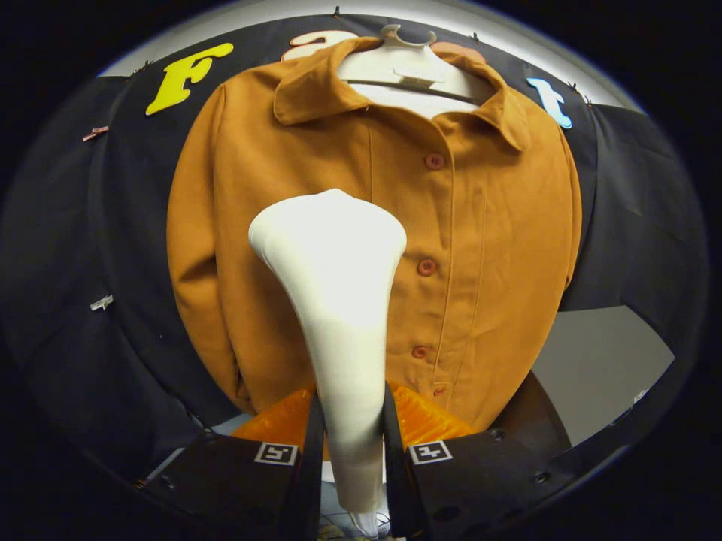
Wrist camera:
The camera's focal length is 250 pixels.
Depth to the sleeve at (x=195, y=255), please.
~6.5 in
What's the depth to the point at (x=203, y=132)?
~5.6 in
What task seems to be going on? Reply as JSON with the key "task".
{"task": "steaming a hanging garment"}
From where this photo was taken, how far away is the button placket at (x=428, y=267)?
~7.7 in
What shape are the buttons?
The buttons are round.
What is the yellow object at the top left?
A letter F
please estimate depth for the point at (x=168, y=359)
~27.1 in
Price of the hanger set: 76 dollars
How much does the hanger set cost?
The hanger set costs 76 dollars.
